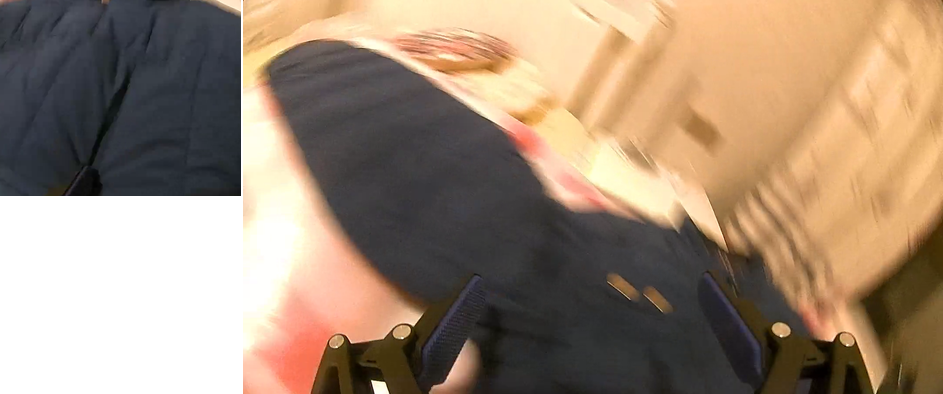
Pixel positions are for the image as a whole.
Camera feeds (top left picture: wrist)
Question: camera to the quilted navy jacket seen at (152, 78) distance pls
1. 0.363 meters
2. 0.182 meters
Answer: 2

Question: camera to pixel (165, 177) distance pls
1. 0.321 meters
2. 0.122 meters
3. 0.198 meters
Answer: 2

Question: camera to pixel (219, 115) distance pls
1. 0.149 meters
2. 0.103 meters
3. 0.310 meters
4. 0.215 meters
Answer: 1

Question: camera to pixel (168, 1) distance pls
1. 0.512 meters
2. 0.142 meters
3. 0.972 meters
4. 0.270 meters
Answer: 4

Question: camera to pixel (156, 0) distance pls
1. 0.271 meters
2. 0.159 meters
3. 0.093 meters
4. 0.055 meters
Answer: 1

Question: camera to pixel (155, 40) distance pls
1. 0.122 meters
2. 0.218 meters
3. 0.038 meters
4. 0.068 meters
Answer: 2

